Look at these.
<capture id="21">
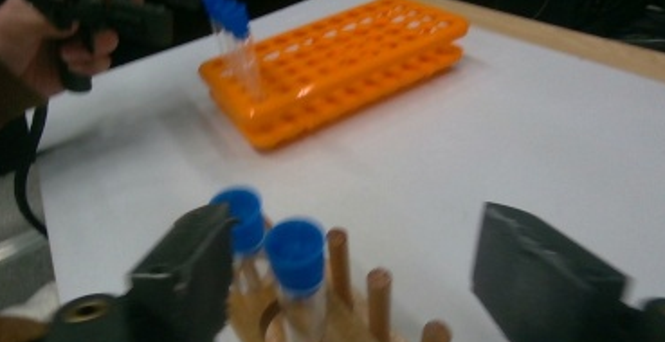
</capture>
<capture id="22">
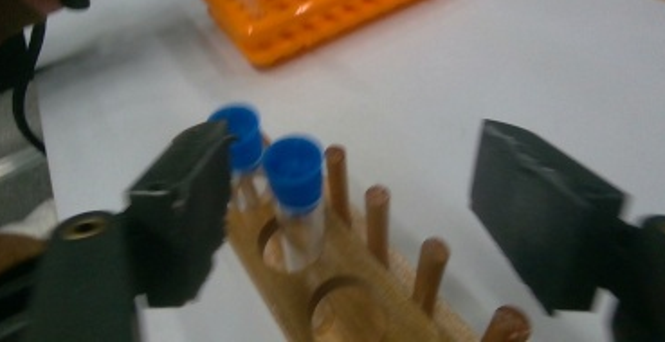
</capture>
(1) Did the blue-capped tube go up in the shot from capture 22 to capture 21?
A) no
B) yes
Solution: A) no
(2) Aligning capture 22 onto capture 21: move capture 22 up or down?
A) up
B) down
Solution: B) down
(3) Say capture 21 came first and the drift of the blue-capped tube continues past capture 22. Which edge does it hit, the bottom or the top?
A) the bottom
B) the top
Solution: B) the top
